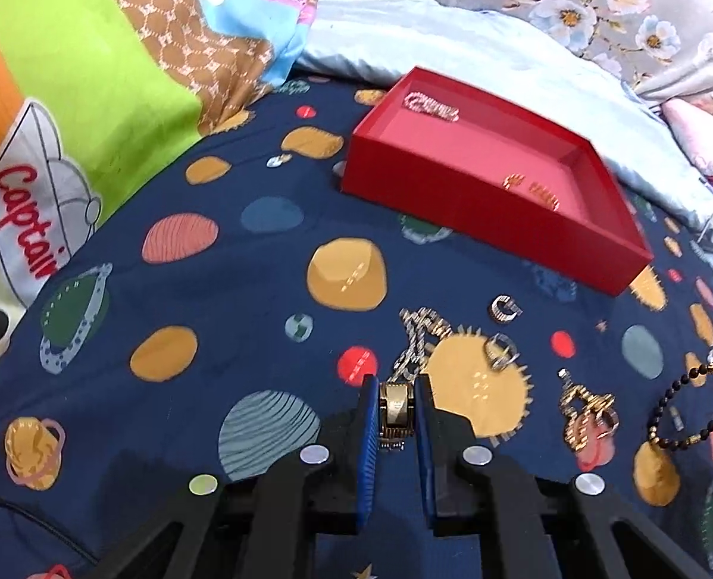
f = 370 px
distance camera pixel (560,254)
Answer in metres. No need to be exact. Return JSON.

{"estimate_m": 0.24}

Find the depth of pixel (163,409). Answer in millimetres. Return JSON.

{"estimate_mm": 141}

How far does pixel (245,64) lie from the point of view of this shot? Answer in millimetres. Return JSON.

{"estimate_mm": 319}

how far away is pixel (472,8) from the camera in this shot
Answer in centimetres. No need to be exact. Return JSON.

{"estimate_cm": 87}

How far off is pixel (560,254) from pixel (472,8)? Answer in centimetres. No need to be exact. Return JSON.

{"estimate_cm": 110}

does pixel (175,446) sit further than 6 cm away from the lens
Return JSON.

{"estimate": true}

